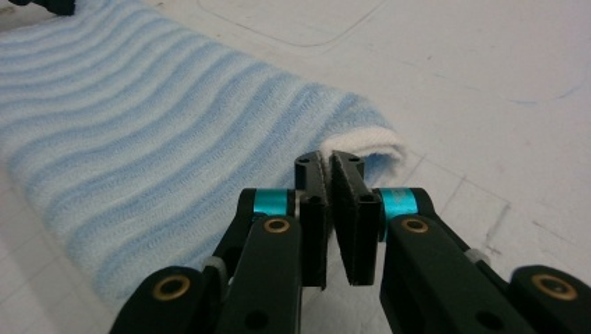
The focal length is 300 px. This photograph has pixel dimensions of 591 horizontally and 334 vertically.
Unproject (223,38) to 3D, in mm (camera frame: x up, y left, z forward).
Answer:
(93, 52, 219)

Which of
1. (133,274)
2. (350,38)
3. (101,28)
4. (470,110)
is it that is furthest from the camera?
(101,28)

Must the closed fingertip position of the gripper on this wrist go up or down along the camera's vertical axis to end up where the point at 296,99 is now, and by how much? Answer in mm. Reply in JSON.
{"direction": "up", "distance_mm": 37}

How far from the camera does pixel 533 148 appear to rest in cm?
14.2

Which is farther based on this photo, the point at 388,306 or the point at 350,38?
the point at 350,38

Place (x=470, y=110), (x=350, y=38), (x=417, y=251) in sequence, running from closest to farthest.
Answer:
1. (x=417, y=251)
2. (x=470, y=110)
3. (x=350, y=38)

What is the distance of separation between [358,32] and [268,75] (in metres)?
0.089

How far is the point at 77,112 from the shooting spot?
0.182 m

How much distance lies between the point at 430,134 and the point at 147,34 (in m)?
0.199

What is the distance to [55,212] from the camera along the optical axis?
137 mm

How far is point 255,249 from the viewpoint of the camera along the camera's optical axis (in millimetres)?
61

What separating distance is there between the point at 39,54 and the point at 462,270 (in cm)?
29.9

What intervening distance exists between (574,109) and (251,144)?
6.43 inches

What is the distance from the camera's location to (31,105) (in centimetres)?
18.9

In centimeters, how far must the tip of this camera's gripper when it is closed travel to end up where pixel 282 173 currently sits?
1.8

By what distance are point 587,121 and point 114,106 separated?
254 mm

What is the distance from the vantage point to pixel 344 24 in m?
0.215

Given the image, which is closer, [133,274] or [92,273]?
[133,274]

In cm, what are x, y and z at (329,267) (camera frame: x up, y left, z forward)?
(-3.7, -1.3, 11.0)

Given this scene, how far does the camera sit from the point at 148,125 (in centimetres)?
16.6

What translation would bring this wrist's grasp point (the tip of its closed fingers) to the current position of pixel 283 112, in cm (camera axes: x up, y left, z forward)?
(3.1, 1.4, 2.6)

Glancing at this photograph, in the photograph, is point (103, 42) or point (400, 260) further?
point (103, 42)

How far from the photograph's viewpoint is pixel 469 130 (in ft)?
0.497

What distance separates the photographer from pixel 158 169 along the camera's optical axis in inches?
5.52

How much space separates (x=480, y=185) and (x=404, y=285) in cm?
9.4

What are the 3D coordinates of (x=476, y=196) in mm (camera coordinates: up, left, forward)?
(-13, -78, 130)

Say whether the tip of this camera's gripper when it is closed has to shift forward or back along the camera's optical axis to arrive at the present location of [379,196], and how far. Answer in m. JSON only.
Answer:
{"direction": "back", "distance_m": 0.033}
